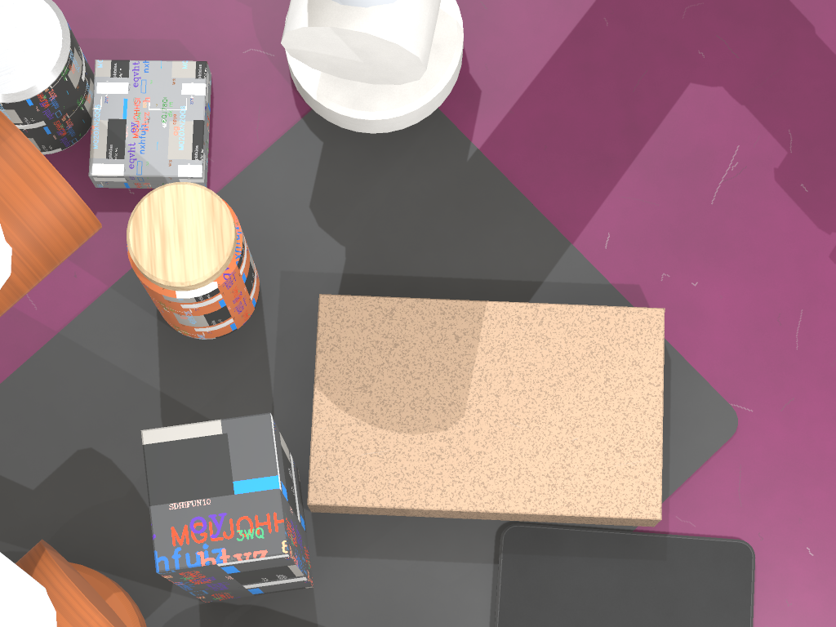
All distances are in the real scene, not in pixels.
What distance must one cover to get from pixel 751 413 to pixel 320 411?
0.27m

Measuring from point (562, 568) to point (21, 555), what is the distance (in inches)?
13.03

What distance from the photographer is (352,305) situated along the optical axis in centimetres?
115.1

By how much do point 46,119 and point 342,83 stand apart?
184 millimetres

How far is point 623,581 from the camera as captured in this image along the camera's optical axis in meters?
1.14

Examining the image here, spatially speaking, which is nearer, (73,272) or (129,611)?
(129,611)

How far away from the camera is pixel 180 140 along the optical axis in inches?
46.80

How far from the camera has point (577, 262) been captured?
3.925 ft

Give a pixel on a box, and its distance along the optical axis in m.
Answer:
[149, 123], 1.191 m

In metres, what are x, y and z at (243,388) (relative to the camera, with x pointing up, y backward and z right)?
(-0.047, -1.180, -0.109)

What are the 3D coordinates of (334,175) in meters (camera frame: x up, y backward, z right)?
(0.088, -1.210, -0.054)

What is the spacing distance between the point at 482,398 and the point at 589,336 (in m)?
0.07

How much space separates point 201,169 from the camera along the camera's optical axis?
1.19m

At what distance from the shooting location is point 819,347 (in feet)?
3.89

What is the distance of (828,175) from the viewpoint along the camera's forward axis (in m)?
1.21

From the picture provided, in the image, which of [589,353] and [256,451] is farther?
[589,353]

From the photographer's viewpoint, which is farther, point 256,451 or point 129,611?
point 129,611

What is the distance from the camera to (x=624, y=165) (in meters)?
1.21
